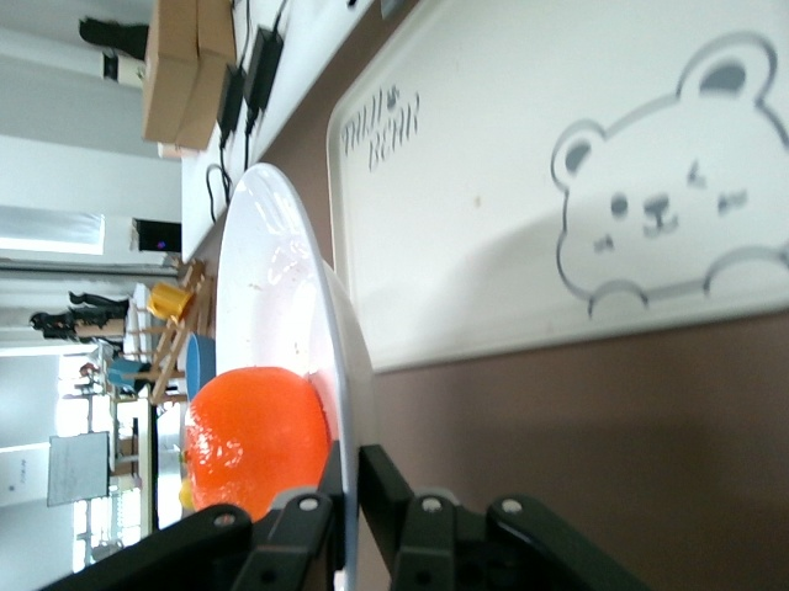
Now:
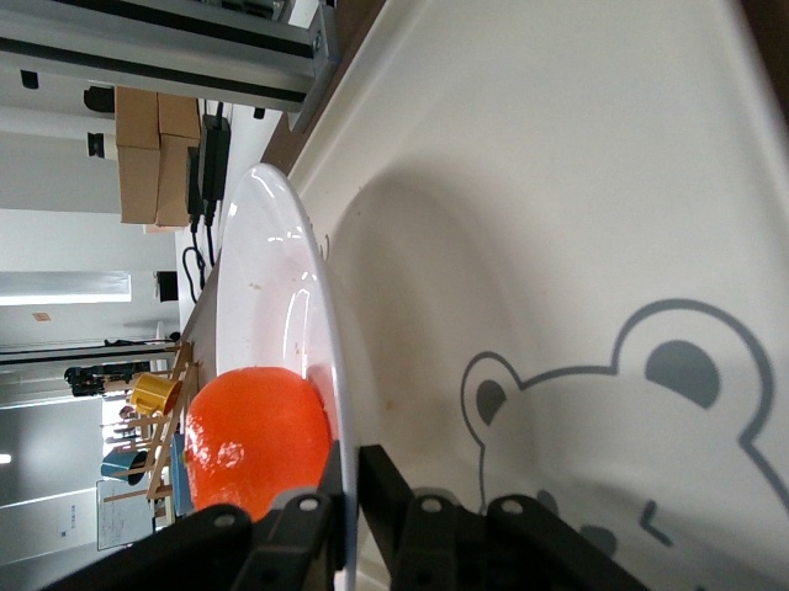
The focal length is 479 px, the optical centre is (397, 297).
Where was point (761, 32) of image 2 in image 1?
out of view
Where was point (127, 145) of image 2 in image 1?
[165, 55]
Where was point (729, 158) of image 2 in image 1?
out of view
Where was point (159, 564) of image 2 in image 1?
on the gripper
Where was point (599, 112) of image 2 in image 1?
out of view
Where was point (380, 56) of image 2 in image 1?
out of view
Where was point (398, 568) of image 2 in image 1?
on the gripper
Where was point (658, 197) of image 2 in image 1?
out of view
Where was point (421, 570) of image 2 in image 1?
on the gripper
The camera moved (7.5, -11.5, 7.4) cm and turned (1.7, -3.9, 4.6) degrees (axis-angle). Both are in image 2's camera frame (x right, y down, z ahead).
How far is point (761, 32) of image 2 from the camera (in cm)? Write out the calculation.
In image 1: out of view, so can't triangulate
Estimated depth ~ 9.6 cm
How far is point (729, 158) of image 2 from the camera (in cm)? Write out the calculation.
In image 1: out of view, so can't triangulate
Estimated depth ~ 10.0 cm
